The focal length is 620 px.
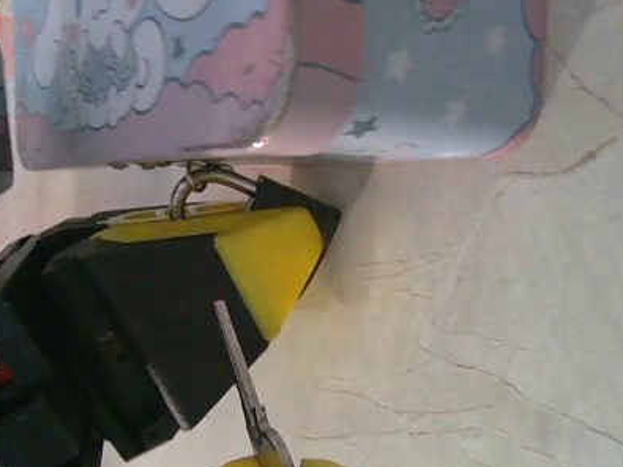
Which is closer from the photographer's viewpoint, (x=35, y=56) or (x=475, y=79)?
(x=475, y=79)

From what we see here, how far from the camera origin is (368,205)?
19.1cm

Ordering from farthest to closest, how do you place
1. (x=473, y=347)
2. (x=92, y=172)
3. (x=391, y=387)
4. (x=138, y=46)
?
(x=92, y=172) > (x=391, y=387) > (x=473, y=347) > (x=138, y=46)

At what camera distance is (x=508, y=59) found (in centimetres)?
13.8

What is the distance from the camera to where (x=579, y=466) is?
0.140m

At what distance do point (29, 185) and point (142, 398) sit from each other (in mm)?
382

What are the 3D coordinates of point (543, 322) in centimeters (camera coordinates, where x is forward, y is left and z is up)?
(14.7, -5.4, -2.1)

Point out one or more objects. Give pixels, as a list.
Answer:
- padlock (205, 183)
- key (245, 388)

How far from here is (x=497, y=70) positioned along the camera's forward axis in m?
0.136

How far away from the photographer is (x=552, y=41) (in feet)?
0.475

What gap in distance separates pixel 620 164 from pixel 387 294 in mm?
75

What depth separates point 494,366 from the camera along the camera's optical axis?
0.157 metres

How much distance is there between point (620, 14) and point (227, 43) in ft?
0.270

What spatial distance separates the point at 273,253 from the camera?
178mm

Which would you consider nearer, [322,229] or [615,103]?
[615,103]

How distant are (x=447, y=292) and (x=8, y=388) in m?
0.114

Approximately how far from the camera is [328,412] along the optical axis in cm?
20.7

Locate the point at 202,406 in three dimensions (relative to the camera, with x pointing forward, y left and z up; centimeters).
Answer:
(17.2, 3.1, -4.9)
